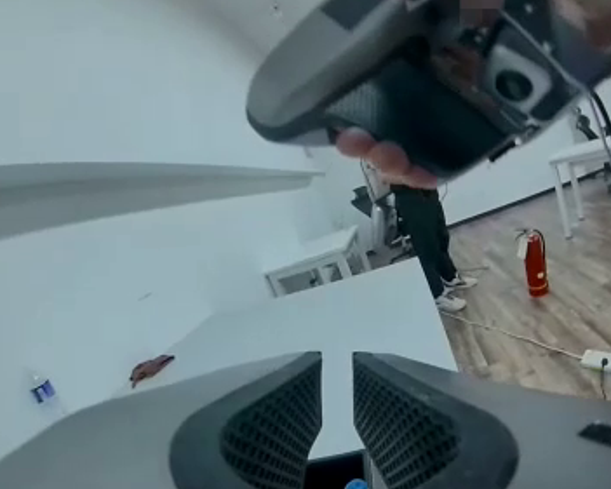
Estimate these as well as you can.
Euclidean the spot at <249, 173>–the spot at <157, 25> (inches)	40.0
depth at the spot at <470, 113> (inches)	4.4
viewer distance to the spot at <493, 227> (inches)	109.7
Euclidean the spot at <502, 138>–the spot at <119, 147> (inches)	38.9
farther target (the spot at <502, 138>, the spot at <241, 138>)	spot at <241, 138>
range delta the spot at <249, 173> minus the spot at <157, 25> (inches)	26.6
